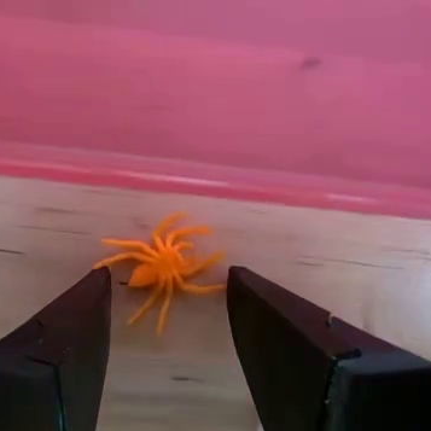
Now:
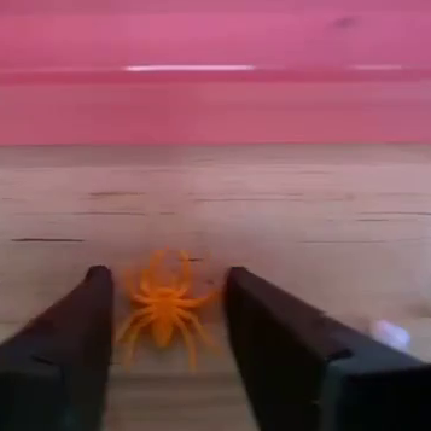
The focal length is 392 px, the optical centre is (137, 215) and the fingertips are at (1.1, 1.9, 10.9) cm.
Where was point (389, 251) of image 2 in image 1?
[320, 294]
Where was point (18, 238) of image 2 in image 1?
out of view
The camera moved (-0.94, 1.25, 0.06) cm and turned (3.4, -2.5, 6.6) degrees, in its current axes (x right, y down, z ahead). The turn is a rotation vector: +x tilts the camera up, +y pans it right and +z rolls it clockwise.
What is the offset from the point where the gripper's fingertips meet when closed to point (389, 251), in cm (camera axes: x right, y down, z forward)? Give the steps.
Match in image 1: (320, 294)
Lens distortion: small
With the camera's turn undone = (320, 294) rotated by (-3.4, 2.5, -6.6) degrees = (353, 297)
Parallax in y = 297 − 251 = 46 px
Pixels from centre = 297 − 215 = 82 px
Depth = (focal length × move down − pixels from centre × move ahead) ÷ parallax = (392 × 1.25 − 82 × 0.06) ÷ 46 = (490 − 4.92) ÷ 46 = 485.08 ÷ 46 = 10.5 cm
Right of the camera = (x − centre x) × depth ÷ focal length = (389 − 137) × 10.5 ÷ 392 = 6.8 cm
Down from the camera = (y − centre y) × depth ÷ focal length = (251 − 215) × 10.5 ÷ 392 = 1.0 cm
Offset = (right, down, depth) − fingertips = (6.8, 1.0, 10.5) − (1.1, 1.9, 10.9) = (5.7, -0.9, -0.4) cm
Between the fingers? no
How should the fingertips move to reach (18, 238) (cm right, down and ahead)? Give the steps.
Match in image 1: out of view, so can't triangulate
Depth ≈ 10.1 cm
Right of the camera = (x − centre x) × depth ÷ focal length = (18 − 137) × 10.1 ÷ 392 = -3.1 cm
Down from the camera = (y − centre y) × depth ÷ focal length = (238 − 215) × 10.1 ÷ 392 = 0.6 cm
Offset = (right, down, depth) − fingertips = (-3.1, 0.6, 10.1) − (1.1, 1.9, 10.9) = (-4.2, -1.3, -0.8) cm
Between the fingers? maybe
